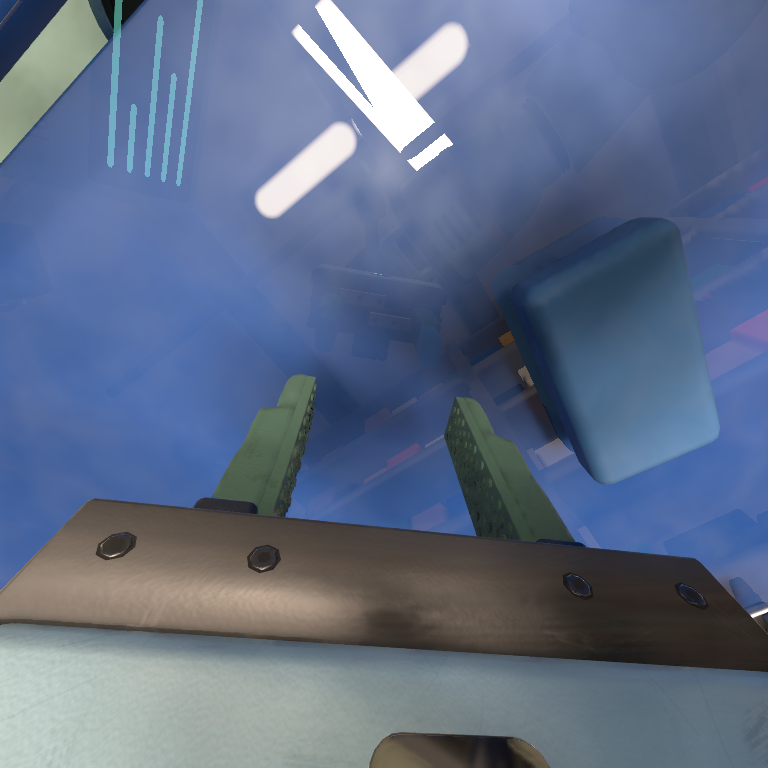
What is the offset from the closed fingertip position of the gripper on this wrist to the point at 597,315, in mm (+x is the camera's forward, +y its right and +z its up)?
(-1, 88, 38)

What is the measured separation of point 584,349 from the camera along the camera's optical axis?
15.7 centimetres

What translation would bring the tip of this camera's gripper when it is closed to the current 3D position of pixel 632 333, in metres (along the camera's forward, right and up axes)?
(0.003, 0.105, 0.031)

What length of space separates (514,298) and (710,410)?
110mm

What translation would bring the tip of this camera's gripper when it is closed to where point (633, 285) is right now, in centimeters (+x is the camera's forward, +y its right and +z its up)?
(-0.6, 10.0, 4.9)

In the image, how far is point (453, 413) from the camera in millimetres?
148

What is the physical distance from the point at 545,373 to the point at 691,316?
0.199 ft

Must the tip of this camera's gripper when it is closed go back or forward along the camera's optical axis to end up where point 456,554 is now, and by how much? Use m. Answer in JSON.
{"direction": "back", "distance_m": 0.091}

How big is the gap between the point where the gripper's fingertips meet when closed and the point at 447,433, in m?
0.03

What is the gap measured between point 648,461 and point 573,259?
0.11 metres

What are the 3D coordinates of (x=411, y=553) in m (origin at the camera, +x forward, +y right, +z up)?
(0.060, 0.005, -0.028)

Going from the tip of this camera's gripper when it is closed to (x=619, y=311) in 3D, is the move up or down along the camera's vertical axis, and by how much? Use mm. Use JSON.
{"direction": "up", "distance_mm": 40}

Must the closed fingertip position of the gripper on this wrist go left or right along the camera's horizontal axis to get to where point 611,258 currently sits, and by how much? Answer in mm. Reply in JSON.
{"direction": "right", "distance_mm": 89}

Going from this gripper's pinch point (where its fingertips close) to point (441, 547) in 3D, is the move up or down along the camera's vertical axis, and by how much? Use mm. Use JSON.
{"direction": "down", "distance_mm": 18}

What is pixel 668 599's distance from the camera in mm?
61

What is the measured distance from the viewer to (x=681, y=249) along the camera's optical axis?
14.3cm

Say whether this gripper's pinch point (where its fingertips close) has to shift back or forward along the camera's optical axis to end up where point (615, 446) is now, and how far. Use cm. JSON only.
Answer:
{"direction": "forward", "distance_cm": 2.7}

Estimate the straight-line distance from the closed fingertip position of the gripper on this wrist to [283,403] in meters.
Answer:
0.04

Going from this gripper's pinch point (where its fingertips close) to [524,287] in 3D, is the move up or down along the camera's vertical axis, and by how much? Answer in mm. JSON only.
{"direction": "up", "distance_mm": 51}

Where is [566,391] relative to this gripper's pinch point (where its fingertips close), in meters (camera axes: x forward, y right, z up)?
(0.016, 0.084, 0.006)
